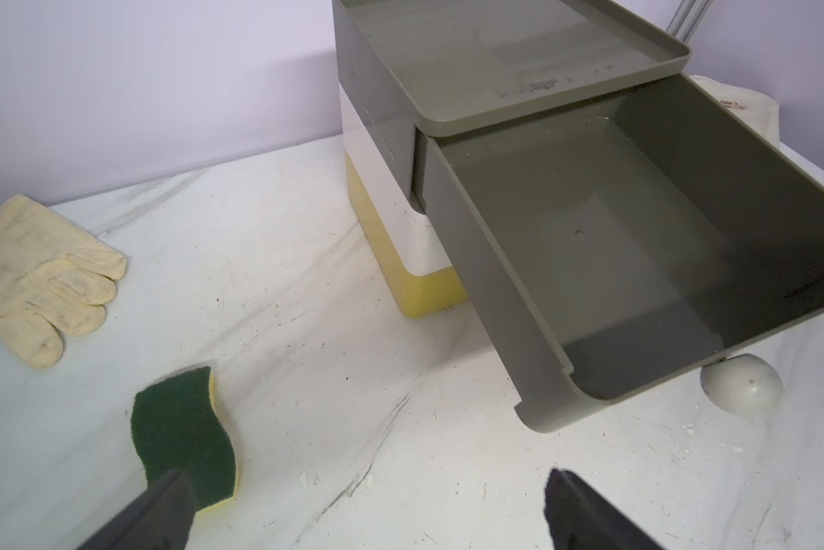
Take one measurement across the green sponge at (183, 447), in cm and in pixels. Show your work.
True size ≈ 11.0 cm
Edge pixels: (164, 380), (201, 509)
Size in pixels = √((201 − 164)² + (509 − 380)²) = 134 px
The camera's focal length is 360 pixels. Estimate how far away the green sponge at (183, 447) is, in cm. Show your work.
Distance = focal length × true size ÷ size in pixels = 360 × 11.0 ÷ 134 = 29.6 cm
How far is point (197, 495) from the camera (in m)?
0.28
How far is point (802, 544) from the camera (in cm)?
27.6
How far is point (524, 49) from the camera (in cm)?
26.3
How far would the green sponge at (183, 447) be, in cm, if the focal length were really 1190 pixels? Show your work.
Distance = focal length × true size ÷ size in pixels = 1190 × 11.0 ÷ 134 = 97.7 cm
